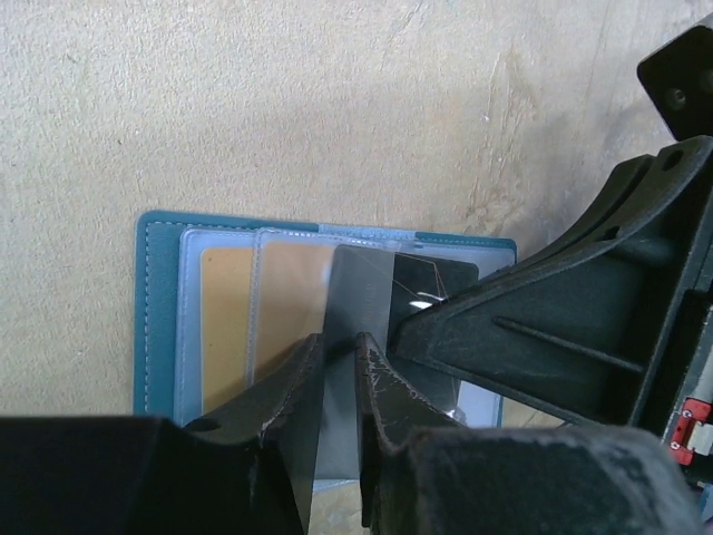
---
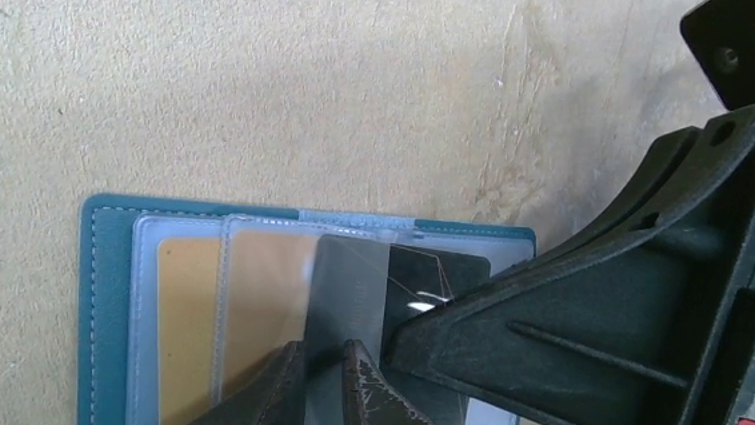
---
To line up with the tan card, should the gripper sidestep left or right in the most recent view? left
